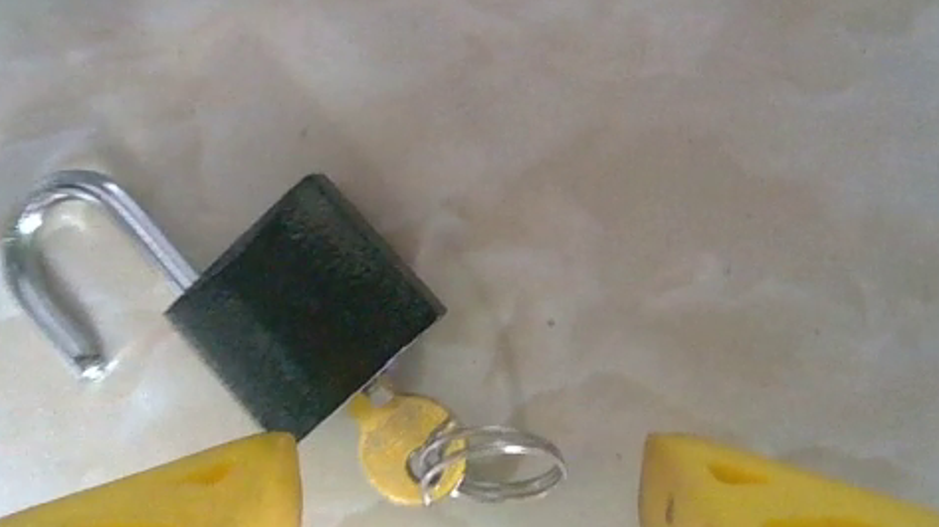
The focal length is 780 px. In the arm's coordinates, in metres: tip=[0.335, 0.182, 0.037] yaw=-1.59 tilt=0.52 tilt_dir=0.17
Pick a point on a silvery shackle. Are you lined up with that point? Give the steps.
Silvery shackle: at (135, 222)
Going straight down, the gripper lands at: (488, 417)
Error right in the image ≈ -0.057 m
Error up in the image ≈ 0.030 m
Image right, in the arm's axes = (cos(yaw), sin(yaw)) = (cos(-1.59), sin(-1.59)) = (-0.019, -1.000)
Image up, in the arm's axes = (-sin(yaw), cos(yaw)) = (1.000, -0.019)
Move = error right · image right + error up · image up = -0.057 · (-0.019, -1.000) + 0.030 · (1.000, -0.019) = (0.031, 0.056) m
Goal = tip + move = (0.335, 0.182) + (0.031, 0.056) = (0.366, 0.238) m
Length of the move = √(0.031² + 0.056²) = 0.064 m
Lined up (within 0.02 m)? 0.064 ≥ 0.02, so no
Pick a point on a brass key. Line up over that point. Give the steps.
Brass key: at (383, 444)
Going straight down, the gripper lands at: (488, 417)
Error right in the image ≈ -0.015 m
Error up in the image ≈ -0.003 m
Image right, in the arm's axes = (cos(yaw), sin(yaw)) = (cos(-1.59), sin(-1.59)) = (-0.019, -1.000)
Image up, in the arm's axes = (-sin(yaw), cos(yaw)) = (1.000, -0.019)
Move = error right · image right + error up · image up = -0.015 · (-0.019, -1.000) + (-0.003) · (1.000, -0.019) = (-0.003, 0.015) m
Goal = tip + move = (0.335, 0.182) + (-0.003, 0.015) = (0.332, 0.197) m
Length of the move = √((-0.003)² + 0.015²) = 0.015 m
Lined up already (within 0.02 m)? 0.015 < 0.02, so yes
